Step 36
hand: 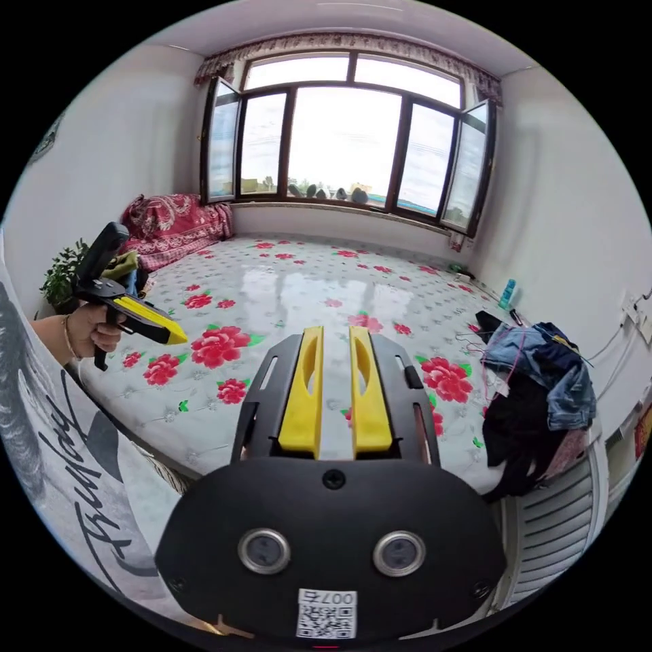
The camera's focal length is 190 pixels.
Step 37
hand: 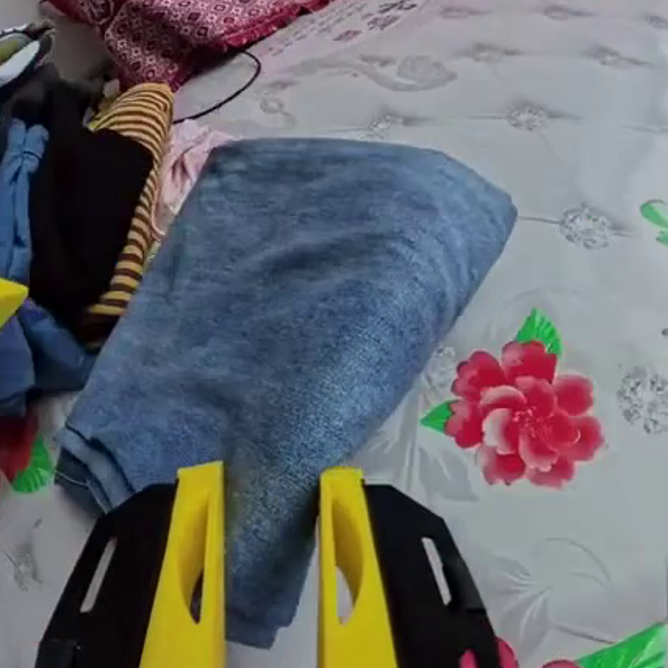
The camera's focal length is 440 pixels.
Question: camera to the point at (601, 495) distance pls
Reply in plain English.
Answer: Judging by eye, the point at (601, 495) is 0.173 m from the camera.

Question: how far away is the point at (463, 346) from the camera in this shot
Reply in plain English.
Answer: The z-distance from the camera to the point at (463, 346) is 0.235 m.

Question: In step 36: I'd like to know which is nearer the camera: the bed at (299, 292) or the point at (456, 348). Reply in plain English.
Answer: Between the bed at (299, 292) and the point at (456, 348), the one more in the foreground is the point at (456, 348).

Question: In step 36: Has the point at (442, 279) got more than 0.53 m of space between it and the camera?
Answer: yes

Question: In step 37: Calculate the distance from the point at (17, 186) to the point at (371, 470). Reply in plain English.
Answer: The actual distance between the point at (17, 186) and the point at (371, 470) is close to 0.312 m.

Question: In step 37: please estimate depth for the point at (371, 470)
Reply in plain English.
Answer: The point at (371, 470) sits 0.216 m from the camera.

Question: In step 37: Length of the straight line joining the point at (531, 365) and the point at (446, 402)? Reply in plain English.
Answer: Measured in 3D, the distance from the point at (531, 365) to the point at (446, 402) is 0.047 m.

